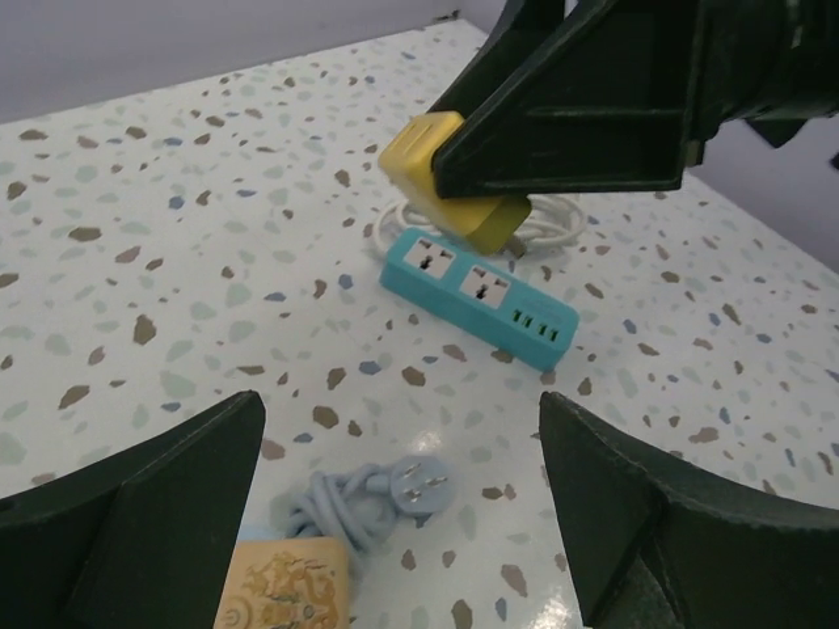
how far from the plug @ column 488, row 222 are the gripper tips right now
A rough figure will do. 0.07 m
